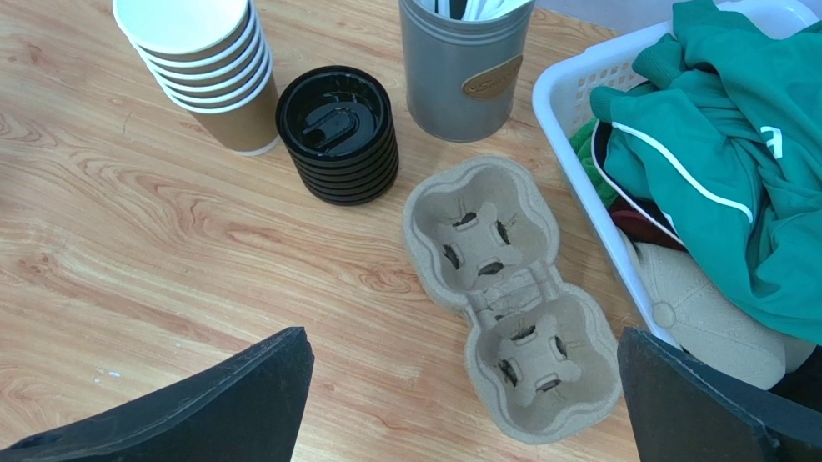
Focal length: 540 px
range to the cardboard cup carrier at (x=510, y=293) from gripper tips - 23.3 centimeters
